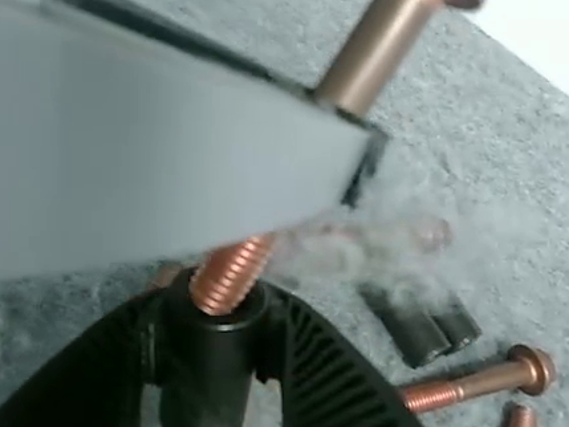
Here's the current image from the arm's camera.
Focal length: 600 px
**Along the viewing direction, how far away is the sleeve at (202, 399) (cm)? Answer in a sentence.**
The z-distance from the camera to the sleeve at (202, 399) is 11.4cm.

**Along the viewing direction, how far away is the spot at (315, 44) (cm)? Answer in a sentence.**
The z-distance from the camera to the spot at (315, 44) is 35.1cm.

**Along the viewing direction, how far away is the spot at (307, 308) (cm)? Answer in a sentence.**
The z-distance from the camera to the spot at (307, 308) is 12.0cm.

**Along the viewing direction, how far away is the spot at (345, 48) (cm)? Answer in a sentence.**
The z-distance from the camera to the spot at (345, 48) is 9.5cm.

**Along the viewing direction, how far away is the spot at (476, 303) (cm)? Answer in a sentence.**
The z-distance from the camera to the spot at (476, 303) is 27.0cm.

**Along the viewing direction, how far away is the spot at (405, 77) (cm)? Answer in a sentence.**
The z-distance from the camera to the spot at (405, 77) is 36.5cm.

